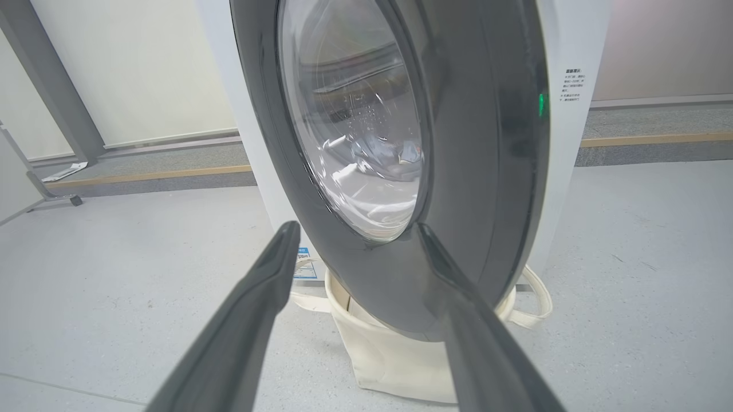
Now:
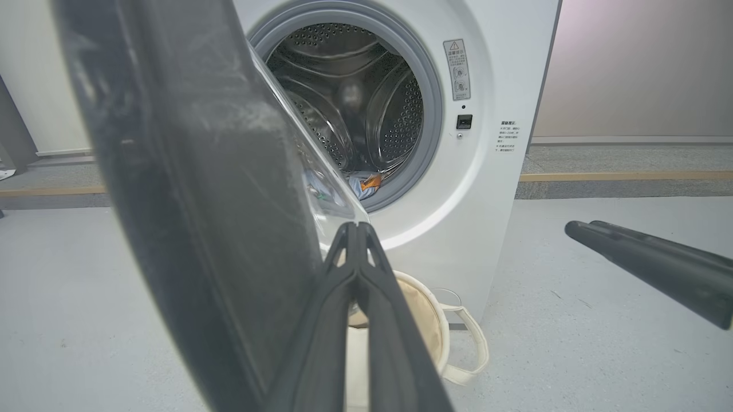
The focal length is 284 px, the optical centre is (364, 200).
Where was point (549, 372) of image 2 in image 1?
[612, 330]
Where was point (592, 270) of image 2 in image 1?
[657, 235]
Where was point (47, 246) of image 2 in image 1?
[125, 225]
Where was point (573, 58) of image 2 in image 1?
[632, 11]
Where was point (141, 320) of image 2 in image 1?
[216, 283]
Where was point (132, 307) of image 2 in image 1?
[206, 273]
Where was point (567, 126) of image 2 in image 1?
[626, 87]
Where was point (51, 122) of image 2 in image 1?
[117, 116]
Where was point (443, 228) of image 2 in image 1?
hidden
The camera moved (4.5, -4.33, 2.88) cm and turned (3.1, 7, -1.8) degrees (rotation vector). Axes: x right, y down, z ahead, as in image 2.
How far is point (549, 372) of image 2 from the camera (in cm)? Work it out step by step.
In image 1: (612, 330)
Lens distortion: too large to triangulate
Estimated depth ≈ 56.6 cm
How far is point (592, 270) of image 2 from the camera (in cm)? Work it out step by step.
In image 1: (657, 235)
Lens distortion: too large to triangulate
Estimated depth ≈ 79.9 cm
